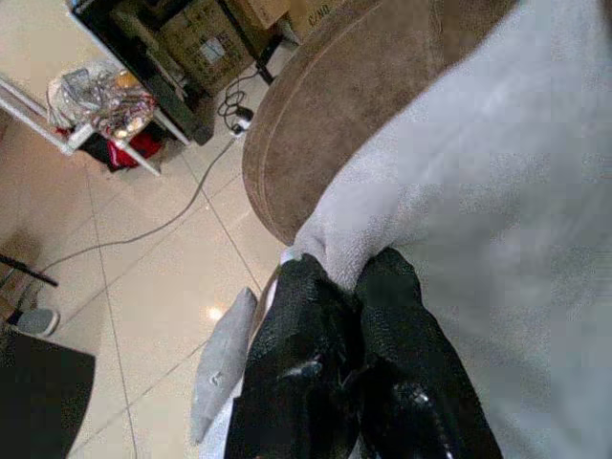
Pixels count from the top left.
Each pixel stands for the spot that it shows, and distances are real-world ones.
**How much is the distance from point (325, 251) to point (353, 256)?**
Around 0.6 centimeters.

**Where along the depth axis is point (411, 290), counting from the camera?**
Somewhere near 7.2 centimeters.

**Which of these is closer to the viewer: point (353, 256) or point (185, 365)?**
I'd say point (353, 256).

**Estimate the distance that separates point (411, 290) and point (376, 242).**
That's roughly 1.3 centimeters.

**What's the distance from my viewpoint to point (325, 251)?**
Approximately 8.1 centimeters.

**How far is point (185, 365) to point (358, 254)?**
It comes to 126.9 centimeters.

